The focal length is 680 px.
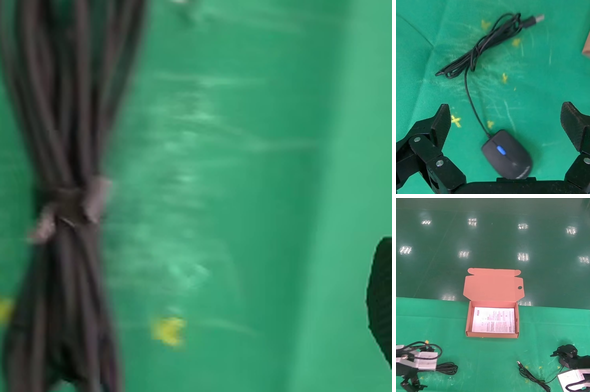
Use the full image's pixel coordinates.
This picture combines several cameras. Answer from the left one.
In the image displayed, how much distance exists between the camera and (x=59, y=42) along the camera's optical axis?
19.5cm

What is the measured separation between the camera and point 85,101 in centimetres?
19.6

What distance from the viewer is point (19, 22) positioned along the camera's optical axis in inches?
7.52

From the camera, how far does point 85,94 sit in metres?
0.196

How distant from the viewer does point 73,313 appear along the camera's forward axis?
212 mm

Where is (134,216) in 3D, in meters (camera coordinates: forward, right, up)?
(0.219, -0.021, -0.007)

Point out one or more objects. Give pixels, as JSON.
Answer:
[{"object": "data cable", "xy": [72, 167]}]

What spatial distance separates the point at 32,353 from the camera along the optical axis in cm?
21.5

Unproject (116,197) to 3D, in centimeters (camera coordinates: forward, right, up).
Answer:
(21.7, -2.6, -0.1)

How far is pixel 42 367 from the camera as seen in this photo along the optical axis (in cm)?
21.7

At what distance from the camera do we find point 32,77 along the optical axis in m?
0.193
